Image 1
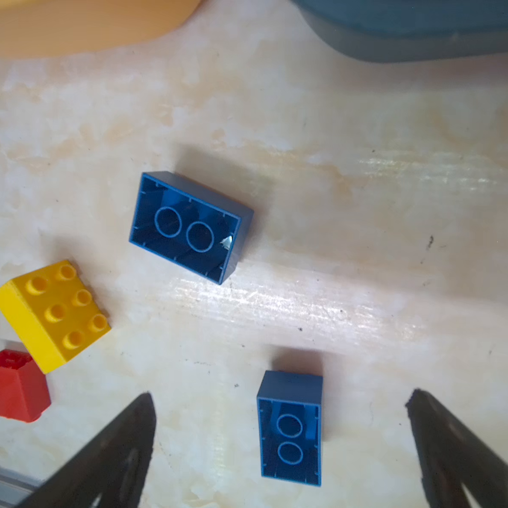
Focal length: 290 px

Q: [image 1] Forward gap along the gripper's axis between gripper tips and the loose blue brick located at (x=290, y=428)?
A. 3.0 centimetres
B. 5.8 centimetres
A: A. 3.0 centimetres
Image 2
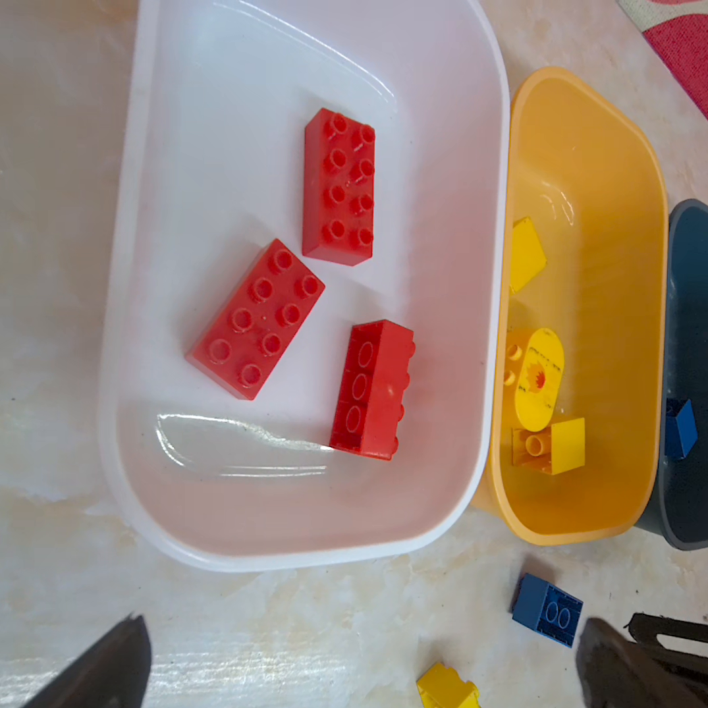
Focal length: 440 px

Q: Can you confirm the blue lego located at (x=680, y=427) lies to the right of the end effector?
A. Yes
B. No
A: A. Yes
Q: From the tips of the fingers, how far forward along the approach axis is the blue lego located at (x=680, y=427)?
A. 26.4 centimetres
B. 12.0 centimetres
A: A. 26.4 centimetres
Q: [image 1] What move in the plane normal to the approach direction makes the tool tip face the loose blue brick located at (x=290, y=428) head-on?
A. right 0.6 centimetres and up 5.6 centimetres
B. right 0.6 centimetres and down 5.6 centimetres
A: B. right 0.6 centimetres and down 5.6 centimetres
